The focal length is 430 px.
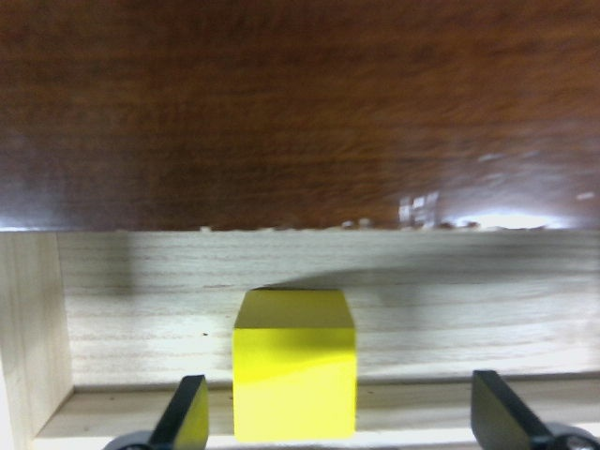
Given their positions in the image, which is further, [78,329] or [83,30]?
[78,329]

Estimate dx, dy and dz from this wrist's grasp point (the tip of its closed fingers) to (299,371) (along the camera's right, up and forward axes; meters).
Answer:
(-0.014, 0.000, 0.011)

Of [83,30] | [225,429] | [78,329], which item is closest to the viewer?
[83,30]

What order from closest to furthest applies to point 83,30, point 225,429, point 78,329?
point 83,30, point 225,429, point 78,329

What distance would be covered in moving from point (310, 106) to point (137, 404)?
0.17m

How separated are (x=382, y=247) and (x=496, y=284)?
0.06 meters

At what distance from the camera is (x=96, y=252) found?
8.29 inches

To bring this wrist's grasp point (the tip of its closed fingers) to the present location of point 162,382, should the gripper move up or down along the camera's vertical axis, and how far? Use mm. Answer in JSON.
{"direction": "down", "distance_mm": 23}

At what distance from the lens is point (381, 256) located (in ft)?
0.70

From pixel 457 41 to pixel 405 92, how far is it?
0.75 inches

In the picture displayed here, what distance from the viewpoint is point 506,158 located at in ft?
0.40

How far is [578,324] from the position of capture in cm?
22.4

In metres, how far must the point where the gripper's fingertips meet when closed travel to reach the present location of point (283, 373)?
0.02

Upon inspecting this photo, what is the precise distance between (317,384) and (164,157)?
10.6cm

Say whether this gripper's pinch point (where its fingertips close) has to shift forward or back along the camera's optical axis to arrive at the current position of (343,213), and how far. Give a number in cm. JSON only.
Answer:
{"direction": "back", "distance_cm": 3.7}

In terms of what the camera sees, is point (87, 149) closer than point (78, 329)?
Yes

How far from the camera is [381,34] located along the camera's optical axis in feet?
0.38

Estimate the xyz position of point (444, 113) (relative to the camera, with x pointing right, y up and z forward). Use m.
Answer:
(0.039, 0.031, 0.120)

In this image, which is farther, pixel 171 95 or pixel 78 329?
pixel 78 329

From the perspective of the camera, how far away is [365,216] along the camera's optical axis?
12.4cm

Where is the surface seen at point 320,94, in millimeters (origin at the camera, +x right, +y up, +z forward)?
(5, 36, 119)

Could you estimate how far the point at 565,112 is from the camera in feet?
0.40

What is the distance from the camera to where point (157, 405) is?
213 mm

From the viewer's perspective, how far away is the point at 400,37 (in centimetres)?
11.7

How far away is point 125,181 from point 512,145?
10.9cm

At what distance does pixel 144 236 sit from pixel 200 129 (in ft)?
0.35

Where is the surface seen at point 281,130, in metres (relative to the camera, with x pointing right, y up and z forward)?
(-0.006, 0.027, 0.120)
